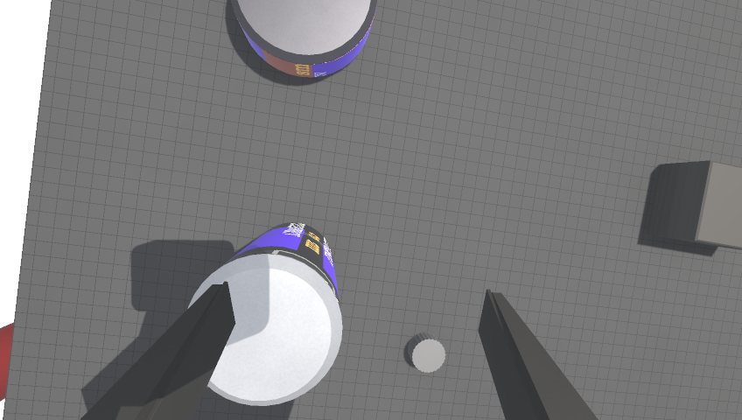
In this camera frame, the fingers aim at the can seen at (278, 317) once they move down.
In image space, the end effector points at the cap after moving down.
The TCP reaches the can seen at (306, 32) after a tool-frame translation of 4 cm left, 6 cm up and 16 cm forward.
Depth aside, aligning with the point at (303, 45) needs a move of 4 cm left and 6 cm up.
